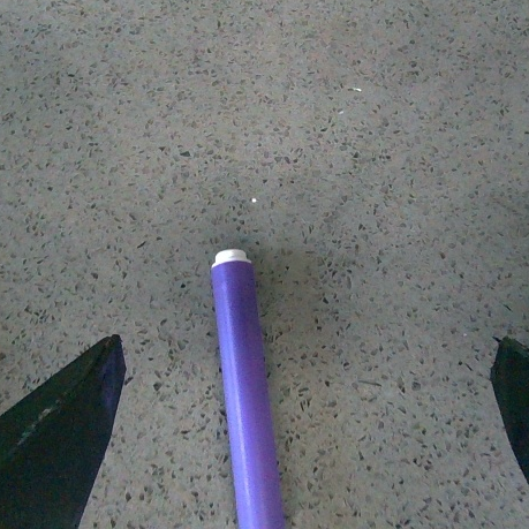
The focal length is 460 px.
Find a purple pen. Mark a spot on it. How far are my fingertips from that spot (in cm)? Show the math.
Where the fingertips would meet: pixel (304, 355), depth ≈ 10.2 cm
Purple pen: pixel (259, 511), depth ≈ 14.4 cm
Ahead = object depth - fingertip depth = 14.4 - 10.2 = 4.2 cm
Right of the fingertips ≈ -1.0 cm
Down from the fingertips ≈ 5.8 cm
Straight-line distance = √(ahead² + right² + down²) = √(4.2² + (-1.0)² + 5.8²) = 7.2 cm
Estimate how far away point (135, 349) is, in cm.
16.8
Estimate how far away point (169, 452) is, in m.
0.157
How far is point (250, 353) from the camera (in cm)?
15.9
